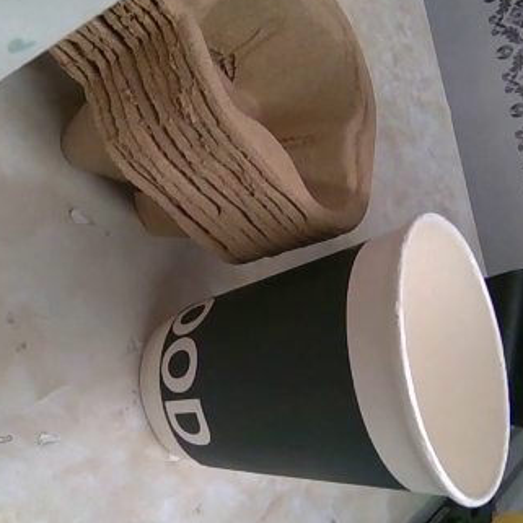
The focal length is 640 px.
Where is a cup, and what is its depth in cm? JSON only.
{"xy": [351, 367], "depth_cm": 17.3}
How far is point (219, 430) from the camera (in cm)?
21.7
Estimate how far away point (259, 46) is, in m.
0.24
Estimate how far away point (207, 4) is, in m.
0.18
